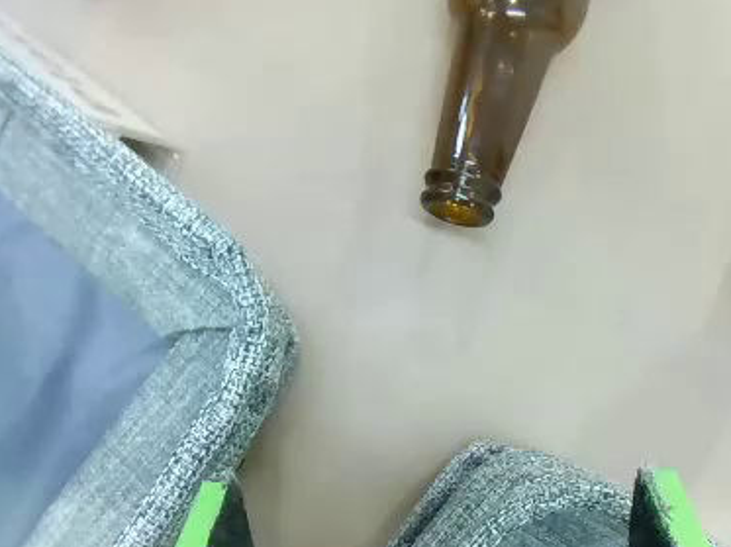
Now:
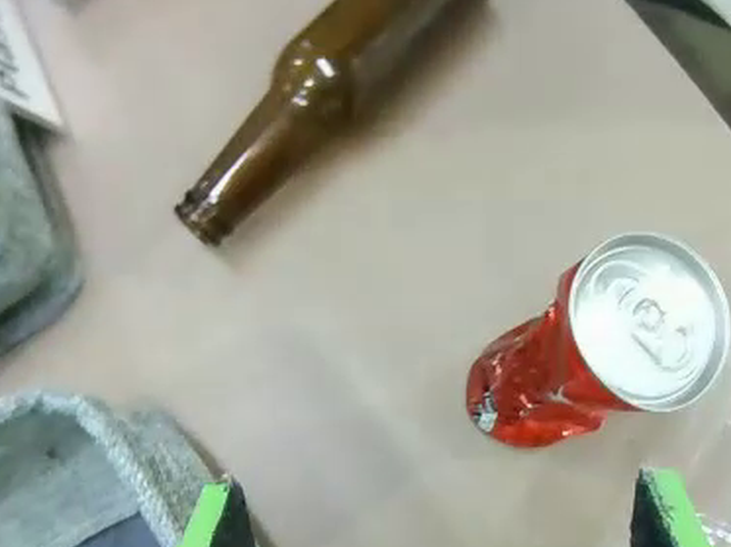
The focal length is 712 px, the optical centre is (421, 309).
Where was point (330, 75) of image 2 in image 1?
out of view
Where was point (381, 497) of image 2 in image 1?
[722, 417]
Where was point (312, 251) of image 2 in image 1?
[557, 191]
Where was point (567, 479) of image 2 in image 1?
out of view
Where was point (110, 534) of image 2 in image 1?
out of view
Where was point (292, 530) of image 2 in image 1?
hidden
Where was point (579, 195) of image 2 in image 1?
out of view
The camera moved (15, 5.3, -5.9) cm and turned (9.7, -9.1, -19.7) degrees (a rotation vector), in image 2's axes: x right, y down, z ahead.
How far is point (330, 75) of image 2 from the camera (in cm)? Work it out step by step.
In image 1: out of view, so can't triangulate
Depth ≈ 29.8 cm
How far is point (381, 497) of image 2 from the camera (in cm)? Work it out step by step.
In image 1: (722, 417)
Lens distortion: too large to triangulate
Depth ≈ 29.4 cm
